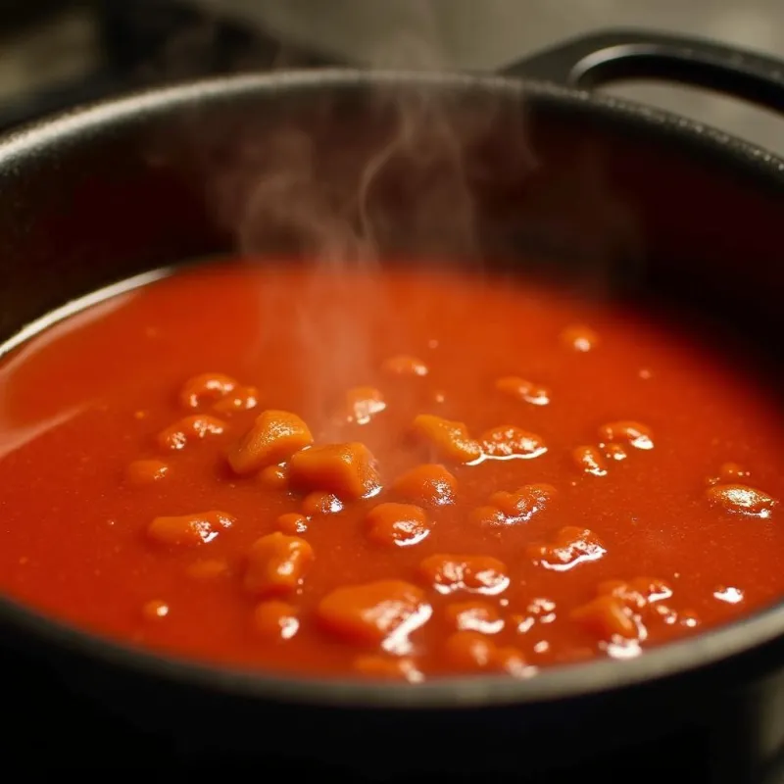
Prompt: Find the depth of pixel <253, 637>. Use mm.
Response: Close to 460 mm.

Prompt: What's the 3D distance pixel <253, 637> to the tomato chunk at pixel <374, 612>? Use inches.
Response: The distance is about 1.3 in.

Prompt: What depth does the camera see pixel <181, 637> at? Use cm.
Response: Maybe 46.1 cm.

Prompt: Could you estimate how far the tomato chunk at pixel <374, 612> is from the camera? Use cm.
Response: 45.4 cm or so.

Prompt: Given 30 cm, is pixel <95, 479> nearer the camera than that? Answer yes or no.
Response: No

